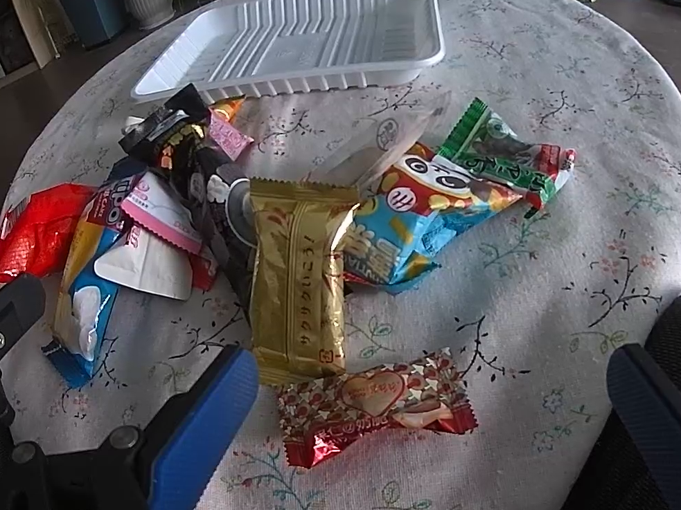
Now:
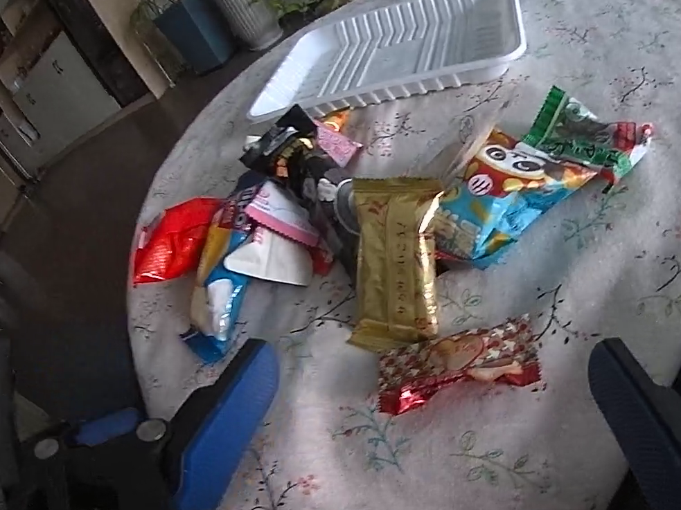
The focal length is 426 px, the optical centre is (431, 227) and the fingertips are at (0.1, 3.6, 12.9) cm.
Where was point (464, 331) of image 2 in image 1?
[378, 367]
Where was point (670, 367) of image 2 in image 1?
[606, 408]
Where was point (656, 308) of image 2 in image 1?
[591, 345]
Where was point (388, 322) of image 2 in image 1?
[288, 353]
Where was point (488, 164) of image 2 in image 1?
[410, 176]
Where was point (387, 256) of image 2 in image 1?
[289, 275]
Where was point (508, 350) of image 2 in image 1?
[432, 390]
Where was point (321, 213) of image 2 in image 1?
[208, 216]
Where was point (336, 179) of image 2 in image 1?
[228, 177]
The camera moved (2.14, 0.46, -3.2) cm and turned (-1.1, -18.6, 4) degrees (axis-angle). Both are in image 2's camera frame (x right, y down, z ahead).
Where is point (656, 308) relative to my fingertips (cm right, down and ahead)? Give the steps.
Match in image 1: (591, 345)
Lens distortion: too large to triangulate
Depth by eye: about 17.8 cm
Right of the camera: about 10.6 cm
Down from the camera: about 3.9 cm
Offset = (right, down, depth) - fingertips = (10.6, 3.9, 17.8) - (0.1, 3.6, 12.9) = (10.5, 0.3, 4.9) cm
Would the fingertips close on that exact spot? no
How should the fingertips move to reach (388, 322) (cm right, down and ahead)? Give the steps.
Match in image 1: (288, 353)
Lens distortion: too large to triangulate
Depth by eye: about 21.3 cm
Right of the camera: about -2.2 cm
Down from the camera: about 4.9 cm
Offset = (right, down, depth) - fingertips = (-2.2, 4.9, 21.3) - (0.1, 3.6, 12.9) = (-2.3, 1.3, 8.4) cm
Would the fingertips close on that exact spot? no
